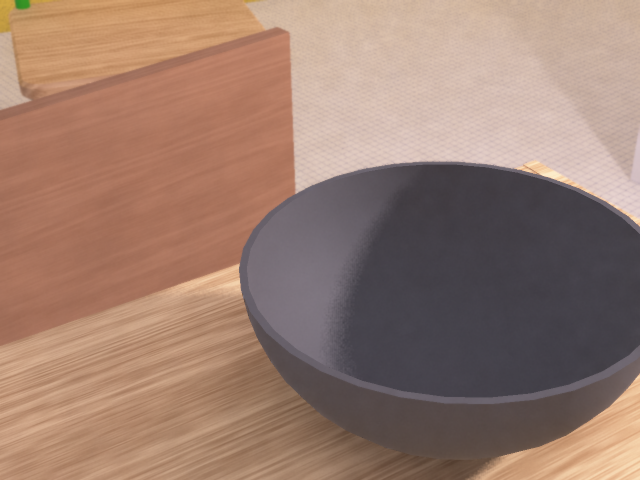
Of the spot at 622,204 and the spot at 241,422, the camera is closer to the spot at 241,422.
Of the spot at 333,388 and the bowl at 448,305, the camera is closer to the spot at 333,388.
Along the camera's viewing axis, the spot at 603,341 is 39 centimeters out.
